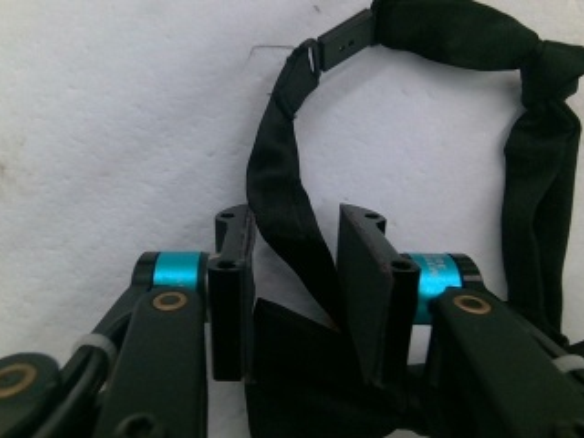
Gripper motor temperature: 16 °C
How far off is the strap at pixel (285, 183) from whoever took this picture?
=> ~9.3 centimeters.
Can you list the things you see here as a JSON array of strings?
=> ["black fabric band with a knot", "black plastic clasp", "two-jawed black gripper with blue parts", "white surface"]
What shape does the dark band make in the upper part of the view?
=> A curved, open loop
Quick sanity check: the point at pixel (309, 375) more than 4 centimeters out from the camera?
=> Yes.
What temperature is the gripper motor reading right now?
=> The gripper motor is reading 16 °C.
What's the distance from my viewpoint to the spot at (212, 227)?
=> ~11.1 centimeters.
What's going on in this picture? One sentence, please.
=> A black robotic gripper with shiny blue parts is held open over a piece of dark fabric with a looped band, lying on a white surface.
